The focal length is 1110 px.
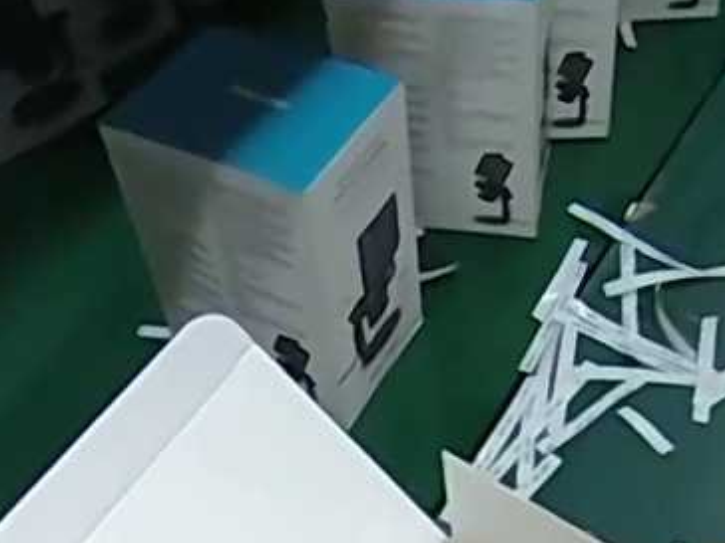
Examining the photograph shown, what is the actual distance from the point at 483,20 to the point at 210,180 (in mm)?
217

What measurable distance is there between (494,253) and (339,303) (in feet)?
0.682

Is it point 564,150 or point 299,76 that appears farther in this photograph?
point 564,150

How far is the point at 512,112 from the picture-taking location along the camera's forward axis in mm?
782

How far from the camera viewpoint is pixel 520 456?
738mm

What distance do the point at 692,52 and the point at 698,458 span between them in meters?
0.444

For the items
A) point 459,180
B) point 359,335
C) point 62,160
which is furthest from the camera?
point 62,160

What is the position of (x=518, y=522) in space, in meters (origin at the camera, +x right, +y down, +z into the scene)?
(0.055, 0.088, 0.395)

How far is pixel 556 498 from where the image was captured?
72.0 cm

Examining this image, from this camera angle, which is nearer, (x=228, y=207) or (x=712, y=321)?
(x=228, y=207)

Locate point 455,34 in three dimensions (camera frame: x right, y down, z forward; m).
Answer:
(0.062, -0.160, 0.739)

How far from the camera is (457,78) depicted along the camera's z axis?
76.7cm

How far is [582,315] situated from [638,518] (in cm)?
15.5

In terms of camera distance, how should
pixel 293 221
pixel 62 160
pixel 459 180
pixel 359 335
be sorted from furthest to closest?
1. pixel 62 160
2. pixel 459 180
3. pixel 359 335
4. pixel 293 221

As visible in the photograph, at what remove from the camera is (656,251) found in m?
0.841

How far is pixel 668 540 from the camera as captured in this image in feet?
2.336

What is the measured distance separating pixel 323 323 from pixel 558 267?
241 mm

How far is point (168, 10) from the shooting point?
3.520 feet

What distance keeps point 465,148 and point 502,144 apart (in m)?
0.029

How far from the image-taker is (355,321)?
2.388 ft

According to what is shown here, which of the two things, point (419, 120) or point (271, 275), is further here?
point (419, 120)

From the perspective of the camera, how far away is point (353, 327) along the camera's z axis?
730 millimetres

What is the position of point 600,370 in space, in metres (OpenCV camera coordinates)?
(0.166, 0.069, 0.773)
